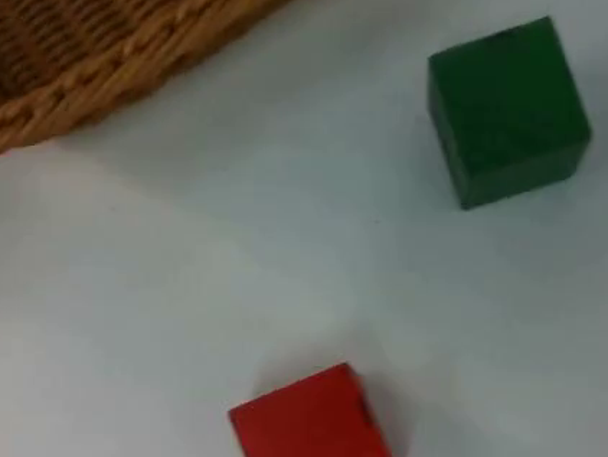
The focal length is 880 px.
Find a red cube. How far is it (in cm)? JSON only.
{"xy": [319, 456], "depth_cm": 31.7}
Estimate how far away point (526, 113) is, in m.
0.32
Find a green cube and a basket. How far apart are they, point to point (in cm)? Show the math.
Green cube: pixel (507, 110), depth ≈ 32.3 cm
Basket: pixel (5, 59), depth ≈ 38.6 cm
Offset in the image plane ≈ 21.1 cm
Depth offset = 38.6 - 32.3 = 6.3 cm
Total distance = sqrt(offset in the image plane^2 + depth offset^2) = sqrt(21.1^2 + 6.3^2) = 22.0 cm
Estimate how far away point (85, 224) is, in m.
0.39
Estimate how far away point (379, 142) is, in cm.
37.8
